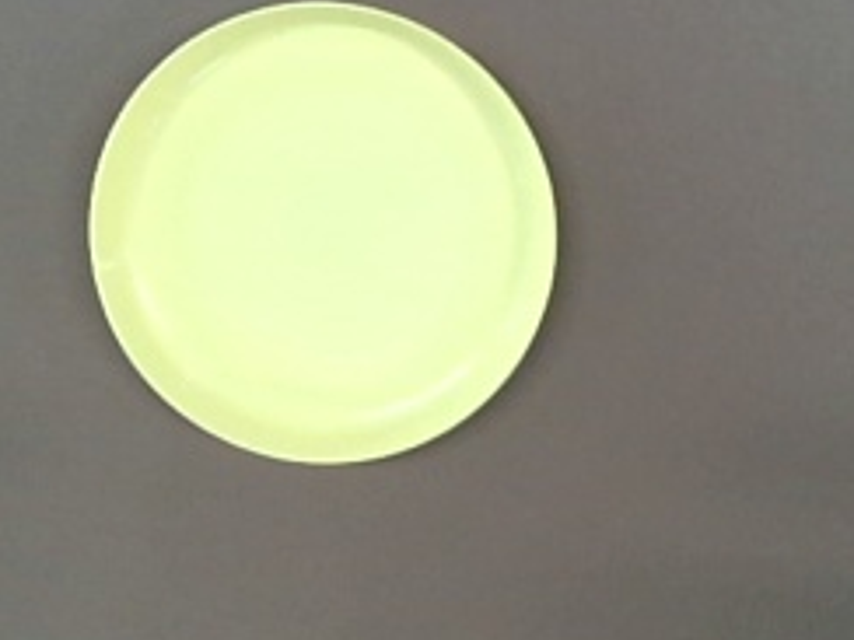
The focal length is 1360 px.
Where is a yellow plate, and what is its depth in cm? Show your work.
Pixel: (320, 194)
Edge pixels: (158, 69), (487, 397)
Size in the image = √((487 − 158)² + (397 − 69)²) = 465 px
Actual size ≈ 18.6 cm
Depth = focal length × actual size / size in the image = 1360 × 18.6 / 465 = 54.4 cm
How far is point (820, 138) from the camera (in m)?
0.54
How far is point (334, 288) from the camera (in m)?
0.55
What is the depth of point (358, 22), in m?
0.53
